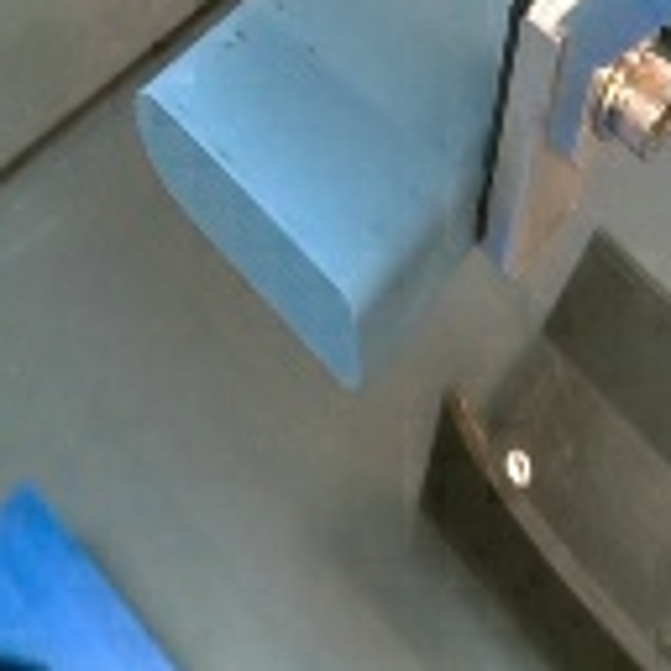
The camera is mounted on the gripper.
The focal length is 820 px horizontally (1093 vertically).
depth of the surface at (600, 76): 11 cm
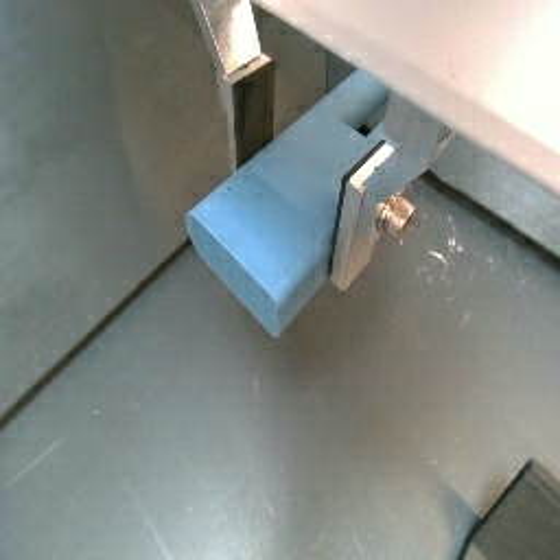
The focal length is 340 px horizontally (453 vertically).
depth of the surface at (447, 230): 24 cm
